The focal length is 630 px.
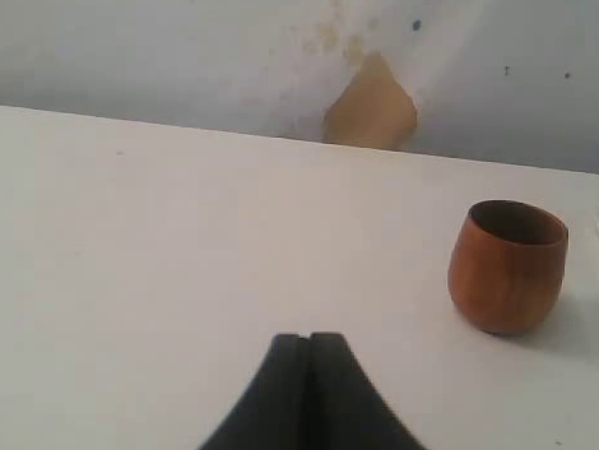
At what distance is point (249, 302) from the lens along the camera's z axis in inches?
17.83

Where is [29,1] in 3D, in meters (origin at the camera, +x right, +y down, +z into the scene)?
(-0.305, -0.252, 0.705)

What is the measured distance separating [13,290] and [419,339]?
0.285 m

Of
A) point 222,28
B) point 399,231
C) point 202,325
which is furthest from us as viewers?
point 222,28

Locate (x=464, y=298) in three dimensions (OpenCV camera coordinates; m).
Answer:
(0.114, 0.051, 0.439)

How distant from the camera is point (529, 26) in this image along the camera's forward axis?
66.4 cm

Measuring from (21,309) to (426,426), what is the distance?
27.4 cm

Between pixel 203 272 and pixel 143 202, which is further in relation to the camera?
pixel 143 202

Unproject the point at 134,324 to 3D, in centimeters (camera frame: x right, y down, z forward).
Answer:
(-11.0, 6.6, 42.3)

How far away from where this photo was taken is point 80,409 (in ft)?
1.168

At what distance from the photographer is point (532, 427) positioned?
0.372 metres

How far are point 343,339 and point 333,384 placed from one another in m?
0.333

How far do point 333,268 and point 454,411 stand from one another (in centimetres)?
15.9

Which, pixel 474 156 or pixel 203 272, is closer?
pixel 203 272

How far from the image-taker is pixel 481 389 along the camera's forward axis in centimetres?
39.6

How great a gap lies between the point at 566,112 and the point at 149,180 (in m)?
0.469

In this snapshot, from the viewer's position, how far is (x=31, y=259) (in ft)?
1.572

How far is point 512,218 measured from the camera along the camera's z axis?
45.8cm

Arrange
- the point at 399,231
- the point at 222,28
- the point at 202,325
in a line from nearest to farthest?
the point at 202,325 → the point at 399,231 → the point at 222,28

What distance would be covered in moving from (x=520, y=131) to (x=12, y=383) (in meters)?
0.595

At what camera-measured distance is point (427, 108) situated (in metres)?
0.729

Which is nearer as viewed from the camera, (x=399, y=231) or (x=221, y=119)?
(x=399, y=231)

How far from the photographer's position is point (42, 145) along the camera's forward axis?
2.179 feet
